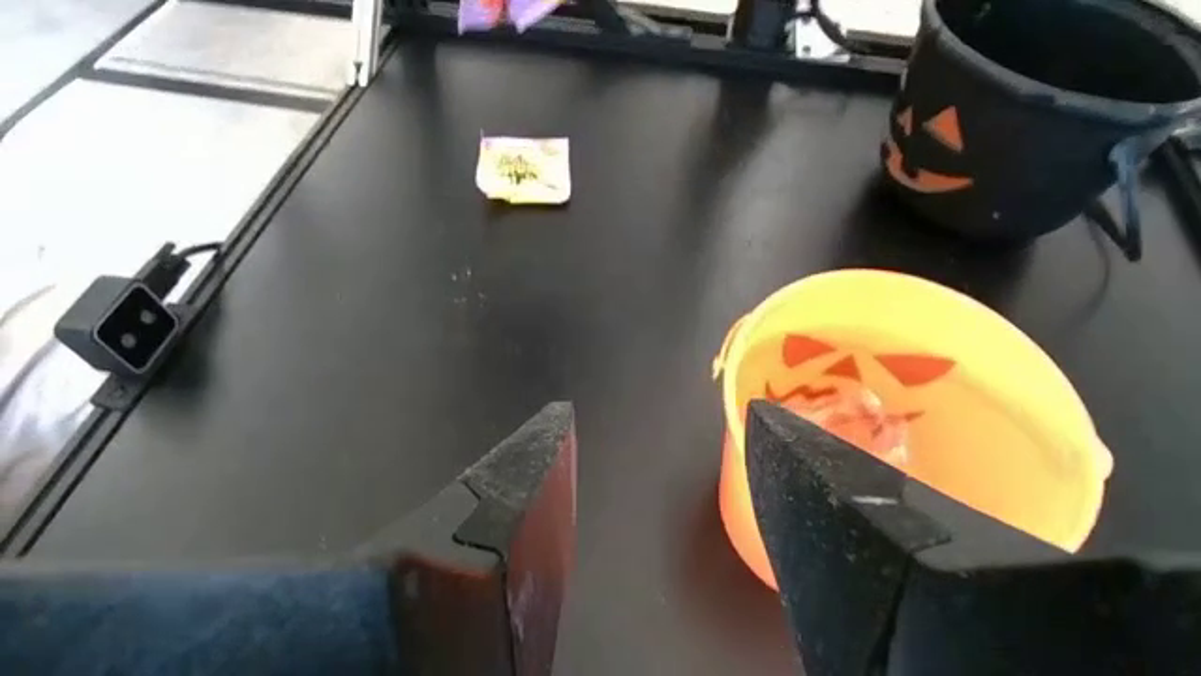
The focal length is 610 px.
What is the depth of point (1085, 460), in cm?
23.4
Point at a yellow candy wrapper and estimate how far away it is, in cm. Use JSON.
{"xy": [522, 169], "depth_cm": 49.0}
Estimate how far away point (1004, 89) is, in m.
0.353
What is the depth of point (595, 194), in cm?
48.2
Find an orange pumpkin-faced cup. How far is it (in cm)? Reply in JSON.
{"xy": [860, 335], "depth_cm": 31.2}
